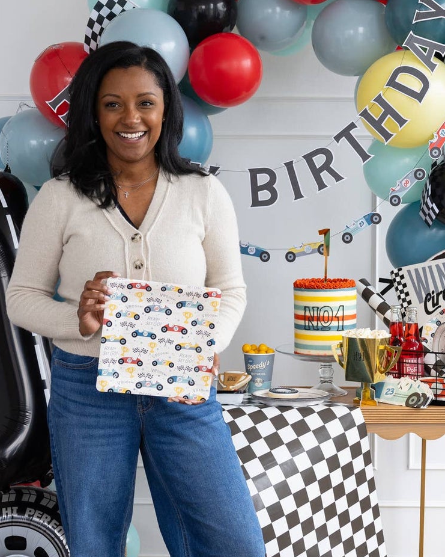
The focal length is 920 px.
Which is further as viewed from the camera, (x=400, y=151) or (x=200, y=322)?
(x=400, y=151)

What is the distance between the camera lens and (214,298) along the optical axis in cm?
173

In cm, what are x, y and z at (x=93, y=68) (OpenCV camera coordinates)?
(-24, -40, 179)

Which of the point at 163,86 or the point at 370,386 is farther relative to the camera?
the point at 370,386

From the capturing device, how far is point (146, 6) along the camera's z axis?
94.2 inches

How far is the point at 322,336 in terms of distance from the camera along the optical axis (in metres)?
2.39

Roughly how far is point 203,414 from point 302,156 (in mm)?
951

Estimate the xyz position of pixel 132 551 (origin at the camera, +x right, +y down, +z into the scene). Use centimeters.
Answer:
(-25, 74, 246)

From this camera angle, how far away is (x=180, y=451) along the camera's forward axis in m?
1.76

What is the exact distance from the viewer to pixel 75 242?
1785mm

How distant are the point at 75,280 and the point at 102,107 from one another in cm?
33

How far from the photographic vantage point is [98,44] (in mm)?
2382

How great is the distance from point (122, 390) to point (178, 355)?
0.12m

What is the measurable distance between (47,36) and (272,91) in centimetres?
71

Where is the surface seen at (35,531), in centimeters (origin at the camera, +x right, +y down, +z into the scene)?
(-48, 65, 233)

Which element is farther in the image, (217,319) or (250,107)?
(250,107)

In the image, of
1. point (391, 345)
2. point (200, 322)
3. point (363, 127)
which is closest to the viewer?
point (200, 322)

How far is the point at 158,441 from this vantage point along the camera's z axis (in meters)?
1.78

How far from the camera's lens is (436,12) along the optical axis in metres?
2.22

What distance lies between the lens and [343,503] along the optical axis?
2.20 metres

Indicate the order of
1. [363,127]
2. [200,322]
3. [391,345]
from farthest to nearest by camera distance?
[363,127] → [391,345] → [200,322]

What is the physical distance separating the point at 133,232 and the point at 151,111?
23 cm

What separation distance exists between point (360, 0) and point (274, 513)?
1299 millimetres
